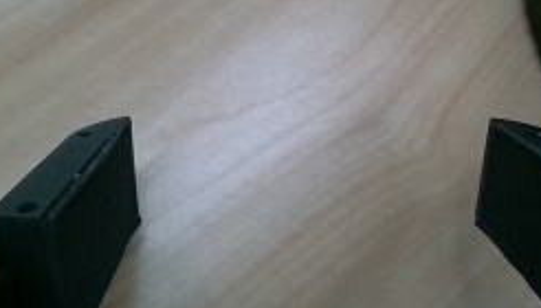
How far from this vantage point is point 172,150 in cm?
11.6

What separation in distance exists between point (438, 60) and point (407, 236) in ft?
0.18

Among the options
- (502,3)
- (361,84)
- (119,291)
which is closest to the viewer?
(119,291)

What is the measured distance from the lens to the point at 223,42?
5.09 inches

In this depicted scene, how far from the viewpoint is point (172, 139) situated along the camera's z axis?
0.12 metres

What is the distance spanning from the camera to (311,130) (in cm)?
12.4

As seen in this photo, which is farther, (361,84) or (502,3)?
(502,3)

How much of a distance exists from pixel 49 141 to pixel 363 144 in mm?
78

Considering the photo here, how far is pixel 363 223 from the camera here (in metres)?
0.12

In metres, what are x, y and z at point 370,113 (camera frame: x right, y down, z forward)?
(0.027, -0.011, 0.129)

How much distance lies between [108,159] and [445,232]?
84 mm

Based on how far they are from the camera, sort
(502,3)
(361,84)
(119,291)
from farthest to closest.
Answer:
(502,3), (361,84), (119,291)

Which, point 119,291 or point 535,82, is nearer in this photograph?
point 119,291

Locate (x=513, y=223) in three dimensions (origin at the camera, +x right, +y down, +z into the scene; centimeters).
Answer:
(4.3, 1.2, 8.6)

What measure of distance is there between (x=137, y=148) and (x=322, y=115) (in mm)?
48

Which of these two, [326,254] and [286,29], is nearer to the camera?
[326,254]

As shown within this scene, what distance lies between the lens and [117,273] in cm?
10.4

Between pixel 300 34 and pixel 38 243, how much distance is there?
94mm

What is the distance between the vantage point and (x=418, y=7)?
146mm

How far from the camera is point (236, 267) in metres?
0.11

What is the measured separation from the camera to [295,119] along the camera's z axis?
0.409 feet

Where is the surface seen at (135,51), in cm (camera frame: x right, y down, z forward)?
(-3.6, -2.7, 12.4)
